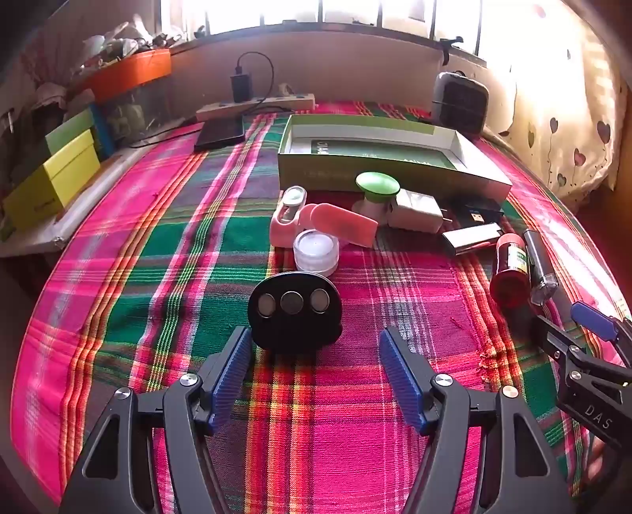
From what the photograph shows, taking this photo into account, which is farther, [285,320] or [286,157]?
[286,157]

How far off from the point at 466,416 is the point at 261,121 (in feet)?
1.517

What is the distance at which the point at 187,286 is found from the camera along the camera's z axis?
141 millimetres

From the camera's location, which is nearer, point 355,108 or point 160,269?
point 160,269

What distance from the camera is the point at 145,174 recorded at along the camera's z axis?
10.18 inches

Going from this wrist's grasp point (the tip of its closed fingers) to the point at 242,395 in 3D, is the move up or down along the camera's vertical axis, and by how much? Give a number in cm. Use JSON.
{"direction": "down", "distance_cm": 2.6}

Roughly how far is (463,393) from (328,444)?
0.205 feet

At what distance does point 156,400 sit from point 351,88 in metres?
0.654

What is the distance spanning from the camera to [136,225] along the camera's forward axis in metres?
0.185

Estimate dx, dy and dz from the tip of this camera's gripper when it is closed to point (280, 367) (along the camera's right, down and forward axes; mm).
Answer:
(-17, 14, -18)

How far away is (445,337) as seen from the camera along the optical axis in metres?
0.121

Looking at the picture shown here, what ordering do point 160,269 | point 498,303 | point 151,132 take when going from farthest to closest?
point 151,132 → point 160,269 → point 498,303

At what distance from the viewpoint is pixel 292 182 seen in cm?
19.8

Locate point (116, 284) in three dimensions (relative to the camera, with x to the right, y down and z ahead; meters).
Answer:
(-0.154, 0.013, 0.142)

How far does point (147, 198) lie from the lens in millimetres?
215

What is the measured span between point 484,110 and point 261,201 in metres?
0.470

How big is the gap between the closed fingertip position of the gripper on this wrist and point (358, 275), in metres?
0.045

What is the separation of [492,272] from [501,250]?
0.77 inches

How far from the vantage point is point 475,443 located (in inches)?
3.18

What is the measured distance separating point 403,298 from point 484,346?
0.061 m

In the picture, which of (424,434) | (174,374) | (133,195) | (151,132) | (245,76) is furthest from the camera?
(151,132)

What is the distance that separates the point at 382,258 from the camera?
16.0 cm

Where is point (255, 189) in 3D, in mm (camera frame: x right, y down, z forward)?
(-55, -73, 212)

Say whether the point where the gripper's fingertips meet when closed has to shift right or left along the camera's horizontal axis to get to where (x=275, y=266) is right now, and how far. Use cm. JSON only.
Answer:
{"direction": "left", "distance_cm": 2.6}

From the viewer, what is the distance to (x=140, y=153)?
0.329 m

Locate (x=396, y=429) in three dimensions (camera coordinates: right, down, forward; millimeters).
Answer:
(38, 75, 91)

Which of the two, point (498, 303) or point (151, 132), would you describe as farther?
point (151, 132)
